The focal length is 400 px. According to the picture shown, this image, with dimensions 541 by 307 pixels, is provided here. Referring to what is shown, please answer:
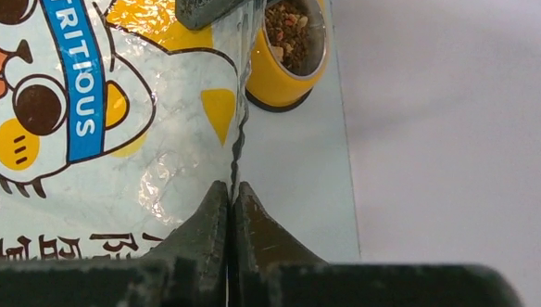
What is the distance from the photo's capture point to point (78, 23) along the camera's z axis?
0.513 feet

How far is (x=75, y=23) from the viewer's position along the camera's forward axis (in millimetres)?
156

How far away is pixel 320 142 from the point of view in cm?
63.9

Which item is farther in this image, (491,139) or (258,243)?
(491,139)

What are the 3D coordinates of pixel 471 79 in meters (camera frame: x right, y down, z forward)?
(0.280, -0.104, 0.582)

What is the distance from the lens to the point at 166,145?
0.160 m

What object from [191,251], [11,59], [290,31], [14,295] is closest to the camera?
[14,295]

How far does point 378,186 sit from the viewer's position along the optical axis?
2.271ft

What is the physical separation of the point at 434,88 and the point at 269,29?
0.270m

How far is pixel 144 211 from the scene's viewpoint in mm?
163

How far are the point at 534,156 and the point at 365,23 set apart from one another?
31.0cm

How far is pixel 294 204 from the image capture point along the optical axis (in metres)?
0.579

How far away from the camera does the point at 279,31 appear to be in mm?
528

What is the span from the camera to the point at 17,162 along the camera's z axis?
164mm

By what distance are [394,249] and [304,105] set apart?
11.38 inches

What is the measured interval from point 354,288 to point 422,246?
0.678 metres

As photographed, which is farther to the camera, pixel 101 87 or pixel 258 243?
pixel 101 87

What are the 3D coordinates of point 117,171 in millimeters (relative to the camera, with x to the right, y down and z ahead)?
(-64, 7, 162)

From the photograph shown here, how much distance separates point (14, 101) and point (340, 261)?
0.587m

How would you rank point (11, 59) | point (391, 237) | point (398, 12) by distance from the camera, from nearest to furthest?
point (11, 59)
point (398, 12)
point (391, 237)

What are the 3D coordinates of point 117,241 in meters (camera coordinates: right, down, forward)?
(-0.066, 0.038, 0.166)

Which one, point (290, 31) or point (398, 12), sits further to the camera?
point (398, 12)

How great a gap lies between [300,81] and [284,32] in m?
0.070
